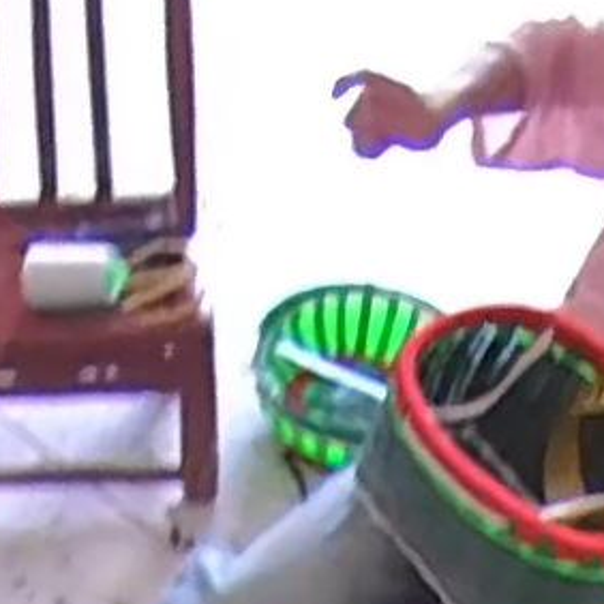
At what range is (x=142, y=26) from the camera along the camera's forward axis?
163.4cm

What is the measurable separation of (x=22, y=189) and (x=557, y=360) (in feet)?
2.900

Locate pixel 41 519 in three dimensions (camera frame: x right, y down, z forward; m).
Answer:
(-0.326, 0.272, 1.635)

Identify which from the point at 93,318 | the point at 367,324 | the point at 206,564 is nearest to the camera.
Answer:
the point at 206,564

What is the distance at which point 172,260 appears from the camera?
1.587 m

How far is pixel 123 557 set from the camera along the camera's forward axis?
163.6cm

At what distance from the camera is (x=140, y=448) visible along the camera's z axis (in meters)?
1.704

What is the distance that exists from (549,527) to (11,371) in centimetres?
78.5

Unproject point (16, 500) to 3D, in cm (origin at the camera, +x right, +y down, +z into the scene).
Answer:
(-35.7, 24.7, 162.9)

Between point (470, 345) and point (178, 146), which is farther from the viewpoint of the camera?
point (178, 146)

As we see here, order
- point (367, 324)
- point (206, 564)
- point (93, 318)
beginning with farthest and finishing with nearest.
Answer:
1. point (367, 324)
2. point (93, 318)
3. point (206, 564)

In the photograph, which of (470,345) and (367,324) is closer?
(470,345)

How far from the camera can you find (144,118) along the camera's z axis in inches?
67.03

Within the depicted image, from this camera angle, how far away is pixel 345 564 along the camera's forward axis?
3.251ft

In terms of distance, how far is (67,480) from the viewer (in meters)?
1.634

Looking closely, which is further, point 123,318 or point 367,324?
point 367,324

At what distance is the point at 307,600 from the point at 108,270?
606 mm

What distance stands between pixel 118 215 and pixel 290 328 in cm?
30.2

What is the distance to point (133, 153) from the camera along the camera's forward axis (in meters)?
1.731

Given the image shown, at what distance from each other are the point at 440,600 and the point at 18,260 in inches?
27.12

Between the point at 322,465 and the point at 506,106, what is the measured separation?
581 mm

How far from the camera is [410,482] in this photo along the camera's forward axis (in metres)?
0.990

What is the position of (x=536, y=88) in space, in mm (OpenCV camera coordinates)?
(225, -203, 1311)
